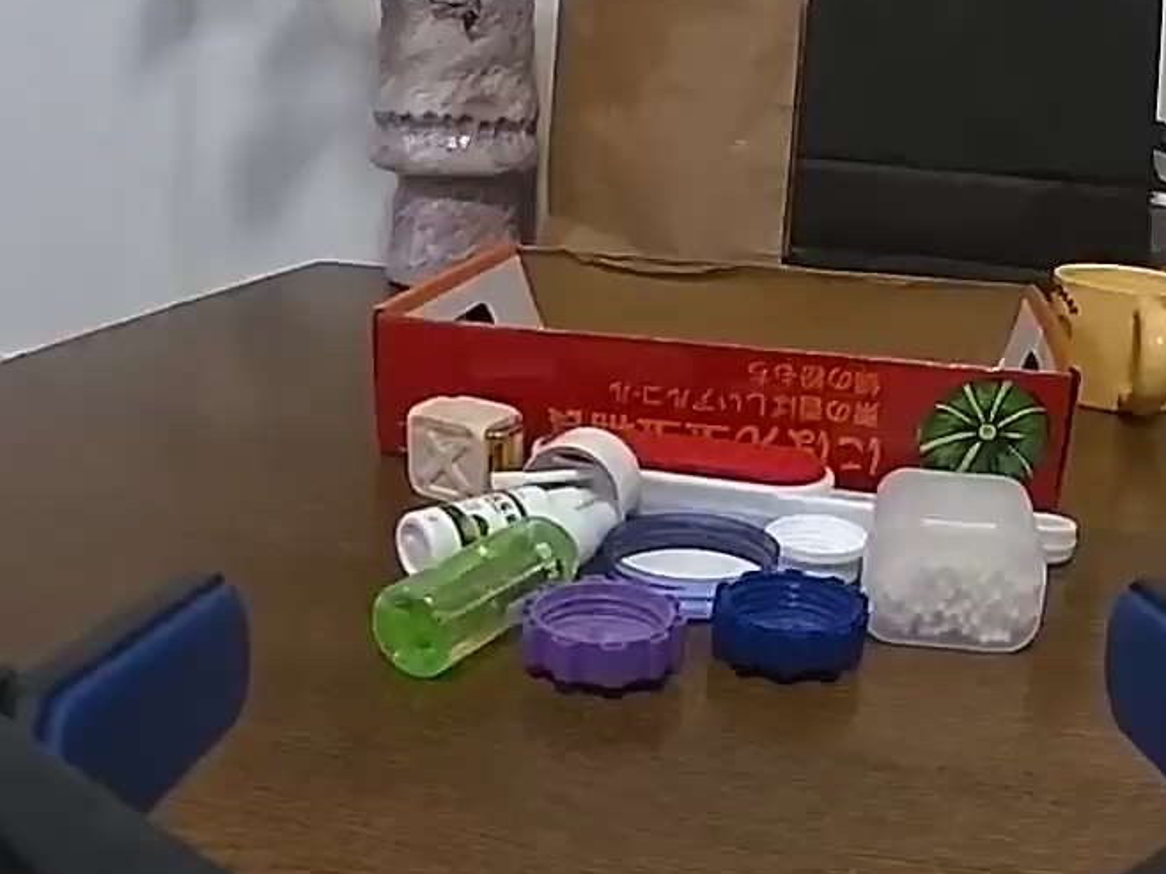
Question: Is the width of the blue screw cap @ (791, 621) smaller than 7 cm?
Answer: yes

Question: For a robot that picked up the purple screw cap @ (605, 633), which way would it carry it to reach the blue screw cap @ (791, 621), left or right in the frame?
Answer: right

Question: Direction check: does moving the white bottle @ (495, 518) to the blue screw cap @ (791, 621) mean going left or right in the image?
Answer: right

